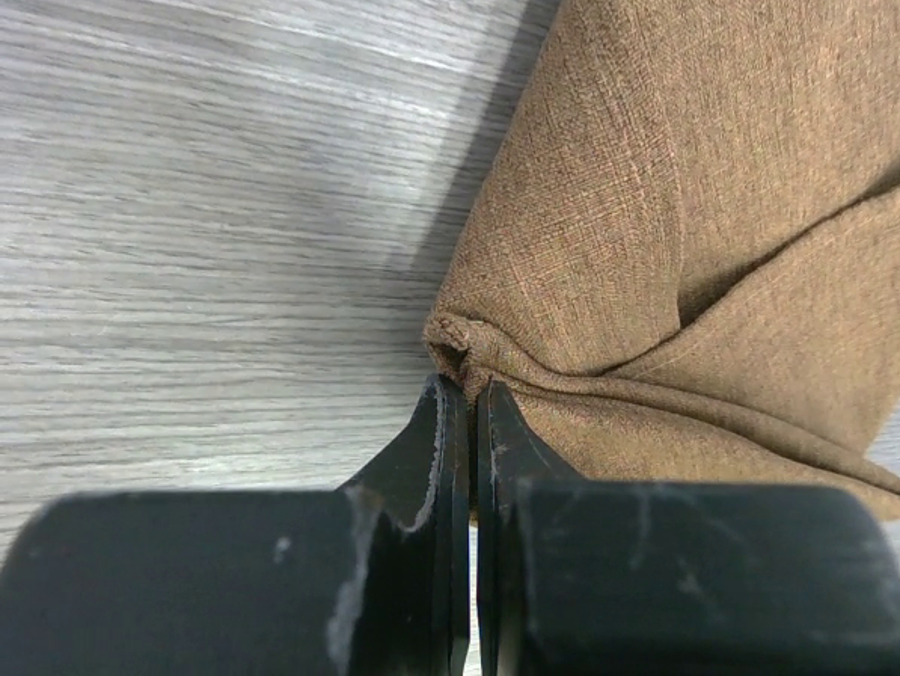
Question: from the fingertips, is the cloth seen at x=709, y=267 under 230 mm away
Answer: Yep

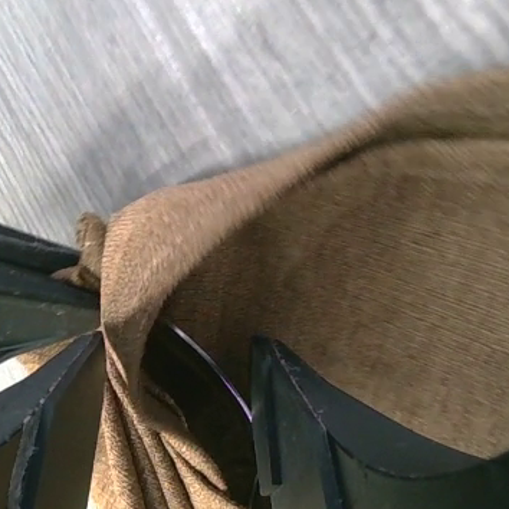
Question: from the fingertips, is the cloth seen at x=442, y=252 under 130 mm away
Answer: Yep

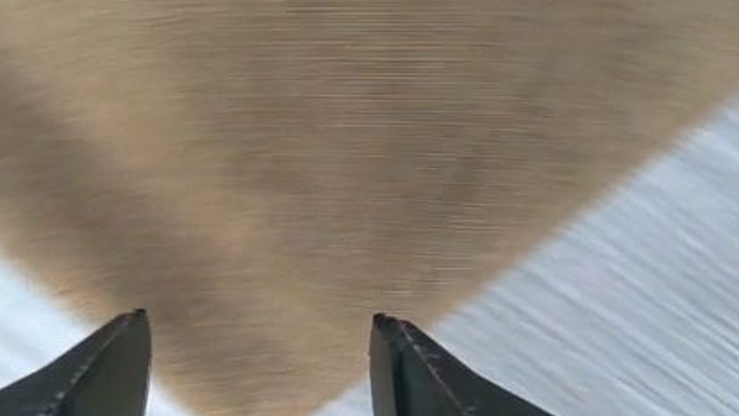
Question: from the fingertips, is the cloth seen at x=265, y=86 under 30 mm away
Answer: Nope

